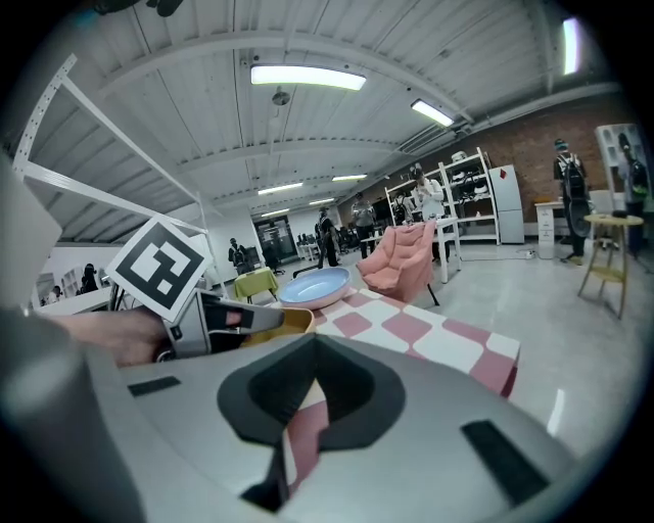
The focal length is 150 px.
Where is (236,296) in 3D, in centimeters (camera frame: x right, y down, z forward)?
(-137.2, 59.7, 238.0)

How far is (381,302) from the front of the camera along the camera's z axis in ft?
1.188

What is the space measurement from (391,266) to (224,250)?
491.7 centimetres

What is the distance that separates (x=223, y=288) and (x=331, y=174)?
14.892 feet

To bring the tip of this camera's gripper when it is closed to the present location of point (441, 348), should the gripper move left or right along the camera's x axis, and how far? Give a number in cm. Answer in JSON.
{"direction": "right", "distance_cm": 18.7}

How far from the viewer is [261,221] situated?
4.880m

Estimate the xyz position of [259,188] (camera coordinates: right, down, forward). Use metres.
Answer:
(-1.739, -2.129, 4.116)

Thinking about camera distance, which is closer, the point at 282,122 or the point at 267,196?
the point at 282,122

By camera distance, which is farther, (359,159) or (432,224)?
(359,159)

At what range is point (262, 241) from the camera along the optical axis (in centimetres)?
493.9

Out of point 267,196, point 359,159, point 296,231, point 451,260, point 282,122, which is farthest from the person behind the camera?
point 296,231

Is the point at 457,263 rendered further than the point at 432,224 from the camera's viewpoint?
Yes

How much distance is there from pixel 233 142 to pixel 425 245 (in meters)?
3.093

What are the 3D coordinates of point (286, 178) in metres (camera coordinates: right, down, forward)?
(-0.908, -2.364, 4.046)

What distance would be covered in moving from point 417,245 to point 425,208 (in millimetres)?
1219

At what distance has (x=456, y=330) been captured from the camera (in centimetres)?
18.9

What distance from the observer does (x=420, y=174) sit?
6.425ft

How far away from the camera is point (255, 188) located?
4058 millimetres

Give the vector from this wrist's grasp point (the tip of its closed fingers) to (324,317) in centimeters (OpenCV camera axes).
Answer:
(2.2, 8.9, 27.1)

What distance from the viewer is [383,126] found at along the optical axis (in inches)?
97.63

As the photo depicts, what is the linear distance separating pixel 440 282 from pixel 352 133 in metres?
3.242

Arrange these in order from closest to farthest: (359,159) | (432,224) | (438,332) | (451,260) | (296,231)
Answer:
(438,332) < (432,224) < (451,260) < (359,159) < (296,231)

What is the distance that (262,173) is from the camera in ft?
10.961

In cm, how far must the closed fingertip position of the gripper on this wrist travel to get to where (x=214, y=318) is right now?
9.3

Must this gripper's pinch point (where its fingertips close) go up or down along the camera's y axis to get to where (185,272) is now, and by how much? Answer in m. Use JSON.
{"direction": "up", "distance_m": 0.044}

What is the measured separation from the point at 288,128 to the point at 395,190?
3641 millimetres

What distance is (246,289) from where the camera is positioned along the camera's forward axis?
243.5 cm
